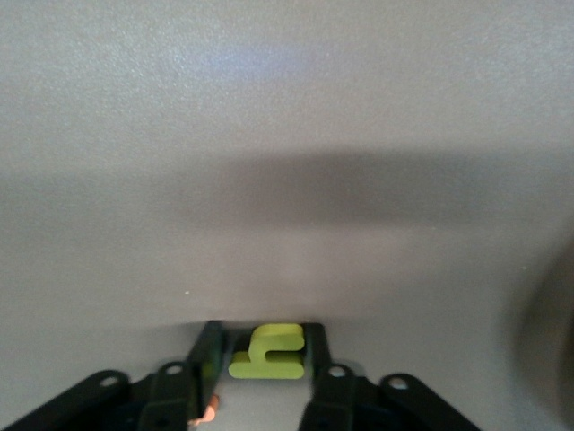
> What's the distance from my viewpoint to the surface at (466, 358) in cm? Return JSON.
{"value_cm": 15.8}
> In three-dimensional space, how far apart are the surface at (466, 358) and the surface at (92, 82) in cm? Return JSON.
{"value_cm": 19.7}
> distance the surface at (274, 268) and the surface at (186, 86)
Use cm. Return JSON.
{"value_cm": 8.0}
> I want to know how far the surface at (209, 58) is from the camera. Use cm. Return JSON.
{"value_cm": 12.8}
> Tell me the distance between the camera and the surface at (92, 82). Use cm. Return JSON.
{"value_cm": 13.1}
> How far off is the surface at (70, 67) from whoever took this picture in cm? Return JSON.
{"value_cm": 13.0}
